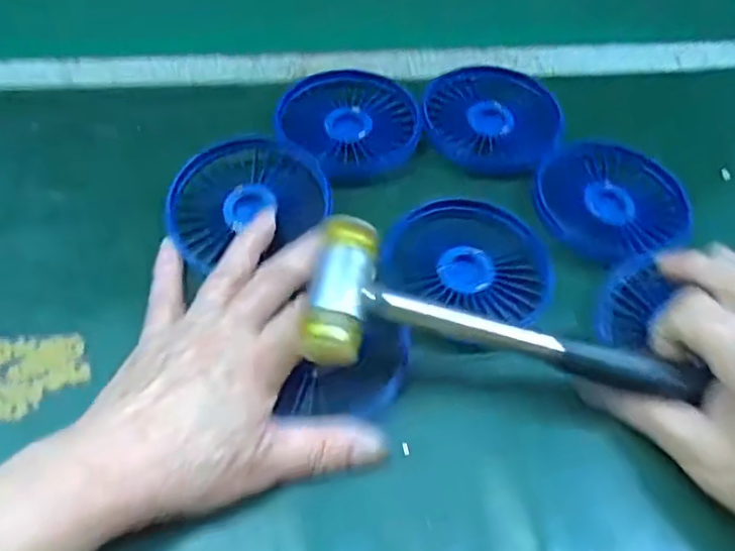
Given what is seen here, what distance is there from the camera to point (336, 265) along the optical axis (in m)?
0.270

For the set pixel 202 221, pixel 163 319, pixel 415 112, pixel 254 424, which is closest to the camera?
pixel 254 424

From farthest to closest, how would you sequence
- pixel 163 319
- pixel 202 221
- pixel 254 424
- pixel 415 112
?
pixel 415 112 > pixel 202 221 > pixel 163 319 > pixel 254 424

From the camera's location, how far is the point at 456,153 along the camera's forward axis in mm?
392

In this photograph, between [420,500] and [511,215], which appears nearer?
[420,500]

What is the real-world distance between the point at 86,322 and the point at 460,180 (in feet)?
0.713

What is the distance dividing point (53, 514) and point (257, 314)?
0.112 m

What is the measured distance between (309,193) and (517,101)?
5.94 inches

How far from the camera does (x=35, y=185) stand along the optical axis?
371 mm

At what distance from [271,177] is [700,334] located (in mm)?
231

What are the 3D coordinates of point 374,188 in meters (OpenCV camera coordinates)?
(0.004, -0.050, 0.374)

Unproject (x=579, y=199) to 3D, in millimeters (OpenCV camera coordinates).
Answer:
(121, -44, 377)

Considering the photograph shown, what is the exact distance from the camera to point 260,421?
0.275 m

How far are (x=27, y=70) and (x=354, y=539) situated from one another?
1.176 feet

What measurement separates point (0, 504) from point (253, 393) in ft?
0.321

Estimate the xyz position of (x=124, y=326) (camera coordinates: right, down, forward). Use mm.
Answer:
(-121, 25, 328)

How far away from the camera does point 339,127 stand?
39.7cm

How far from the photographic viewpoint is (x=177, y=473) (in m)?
0.251

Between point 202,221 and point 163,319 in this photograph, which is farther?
point 202,221

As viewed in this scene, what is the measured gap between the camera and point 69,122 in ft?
1.310

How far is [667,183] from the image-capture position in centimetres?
38.1

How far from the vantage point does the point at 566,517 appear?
29.1 centimetres

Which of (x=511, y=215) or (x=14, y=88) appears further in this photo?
(x=14, y=88)
